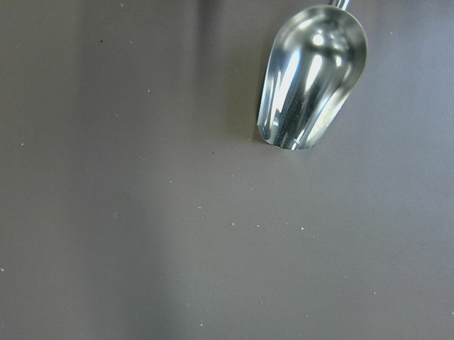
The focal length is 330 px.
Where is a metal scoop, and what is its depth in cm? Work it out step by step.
Location: (319, 51)
Edge pixels: (268, 62), (355, 83)
Apparent size = √((355 − 268)² + (83 − 62)²) = 89 px
True size ≈ 9.4 cm
Distance from the camera = focal length × true size / apparent size = 330 × 9.4 / 89 = 34.9 cm
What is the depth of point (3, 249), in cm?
35.3
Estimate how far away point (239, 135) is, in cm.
37.2
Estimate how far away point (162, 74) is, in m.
0.358
